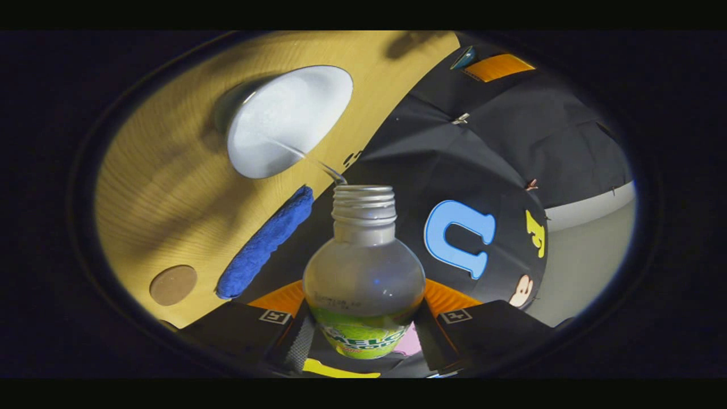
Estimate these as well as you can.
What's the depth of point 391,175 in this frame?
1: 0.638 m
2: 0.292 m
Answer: 1: 0.638 m
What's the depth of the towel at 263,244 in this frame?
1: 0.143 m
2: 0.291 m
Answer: 2: 0.291 m
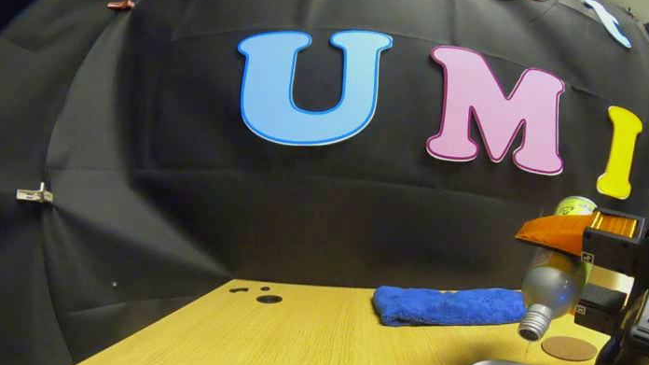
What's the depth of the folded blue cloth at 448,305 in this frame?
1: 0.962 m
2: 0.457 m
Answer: 2: 0.457 m
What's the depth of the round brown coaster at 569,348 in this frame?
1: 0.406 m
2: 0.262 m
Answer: 2: 0.262 m
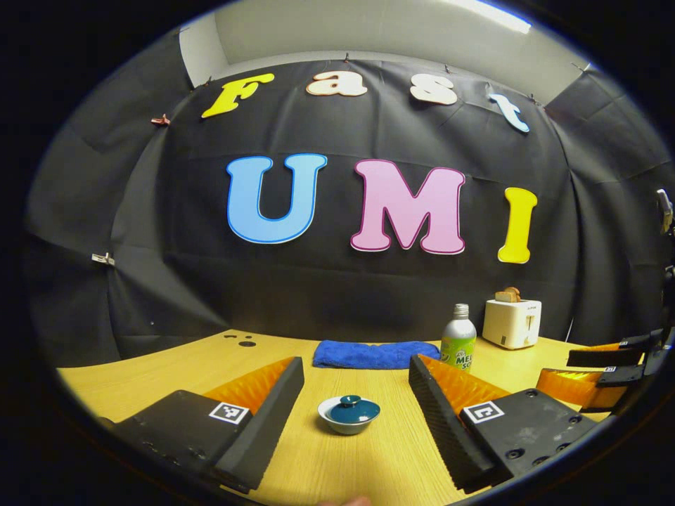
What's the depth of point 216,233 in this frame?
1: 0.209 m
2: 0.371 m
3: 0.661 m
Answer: 3: 0.661 m
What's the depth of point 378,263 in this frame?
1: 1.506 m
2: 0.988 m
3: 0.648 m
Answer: 3: 0.648 m
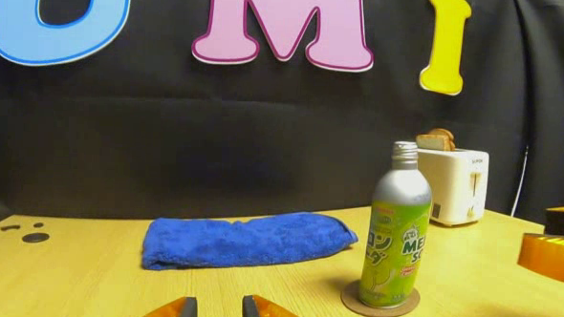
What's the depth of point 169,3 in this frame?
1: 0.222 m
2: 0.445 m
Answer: 2: 0.445 m
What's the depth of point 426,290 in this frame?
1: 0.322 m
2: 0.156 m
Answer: 1: 0.322 m
